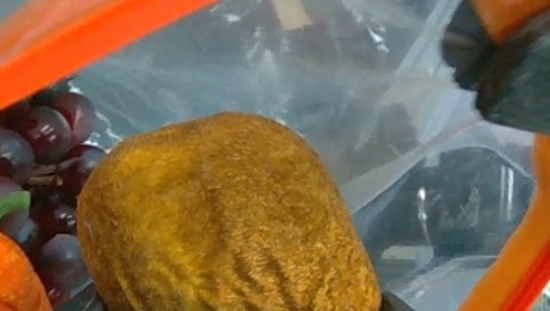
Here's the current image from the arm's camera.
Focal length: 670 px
Looking at the spot at (490, 193) and the spot at (40, 180), what sits nearer the lens is the spot at (40, 180).
The distance between the camera and the spot at (80, 136) comes out to 23 centimetres.
The camera is separated from the spot at (301, 142) by 13 centimetres.
The real-world distance between the spot at (40, 180) and the spot at (80, 136) is approximately 2 centimetres.
